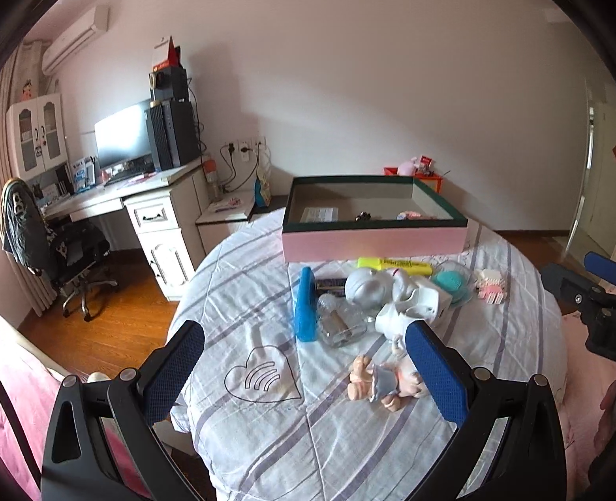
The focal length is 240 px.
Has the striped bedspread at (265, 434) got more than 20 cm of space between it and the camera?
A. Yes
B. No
B
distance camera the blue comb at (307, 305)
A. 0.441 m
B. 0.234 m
B
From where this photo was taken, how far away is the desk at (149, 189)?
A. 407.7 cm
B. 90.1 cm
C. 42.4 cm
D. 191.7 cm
B
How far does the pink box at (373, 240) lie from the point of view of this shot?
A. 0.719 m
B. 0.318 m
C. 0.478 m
B
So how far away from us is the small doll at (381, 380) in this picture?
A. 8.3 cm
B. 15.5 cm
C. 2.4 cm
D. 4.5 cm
B
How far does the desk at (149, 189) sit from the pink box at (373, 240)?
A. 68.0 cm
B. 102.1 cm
B
